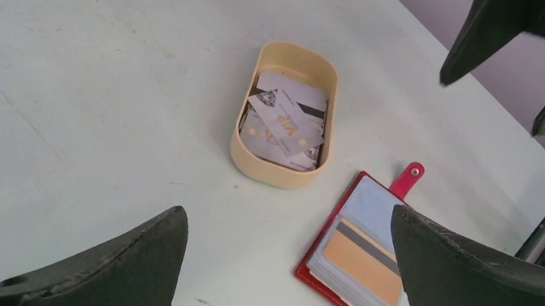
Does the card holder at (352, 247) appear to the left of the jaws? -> No
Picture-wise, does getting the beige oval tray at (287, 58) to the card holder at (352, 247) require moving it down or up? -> Down
